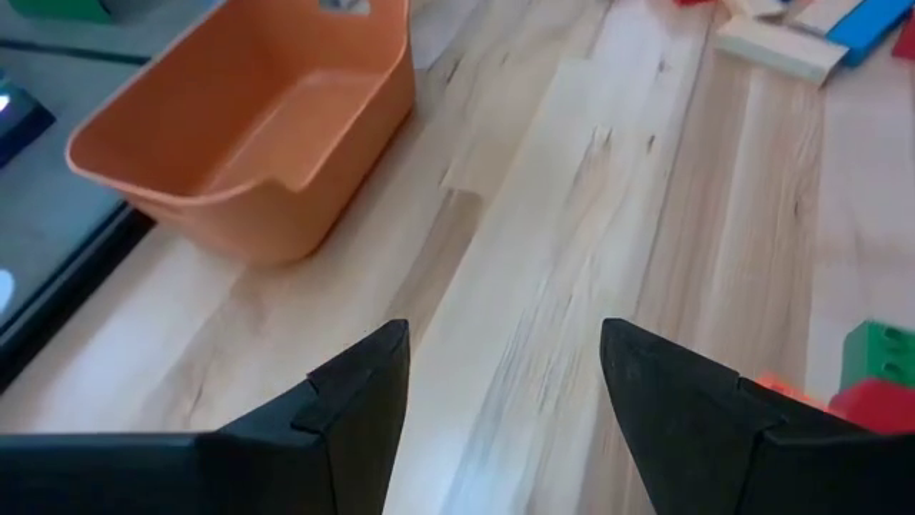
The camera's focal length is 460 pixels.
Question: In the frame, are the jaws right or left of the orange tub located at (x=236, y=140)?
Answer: right

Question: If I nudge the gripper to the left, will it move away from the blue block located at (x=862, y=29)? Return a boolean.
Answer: True

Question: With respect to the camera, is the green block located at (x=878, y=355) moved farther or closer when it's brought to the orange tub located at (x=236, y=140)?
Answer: farther

